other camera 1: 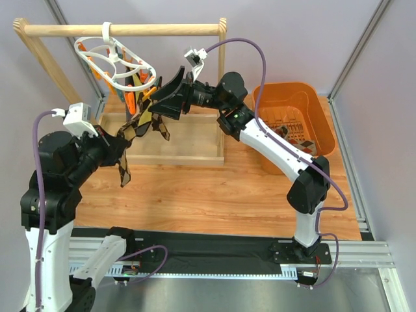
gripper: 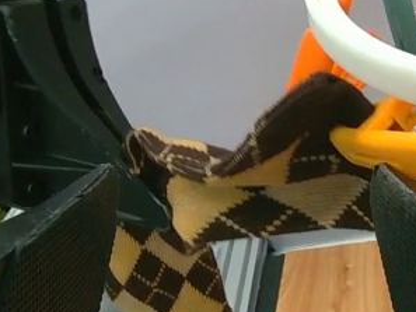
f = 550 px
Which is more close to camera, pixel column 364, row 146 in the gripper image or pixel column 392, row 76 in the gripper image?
pixel column 392, row 76 in the gripper image

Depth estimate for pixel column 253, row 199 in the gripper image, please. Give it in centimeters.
around 22.5 centimetres

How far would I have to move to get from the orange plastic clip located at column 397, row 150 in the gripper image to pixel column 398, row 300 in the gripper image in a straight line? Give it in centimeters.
around 4.6 centimetres

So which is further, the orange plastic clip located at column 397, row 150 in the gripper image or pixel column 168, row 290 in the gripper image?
pixel column 168, row 290 in the gripper image

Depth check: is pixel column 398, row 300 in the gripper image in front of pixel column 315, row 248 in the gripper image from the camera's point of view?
yes

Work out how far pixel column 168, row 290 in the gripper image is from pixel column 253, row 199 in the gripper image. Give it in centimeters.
around 11.7 centimetres

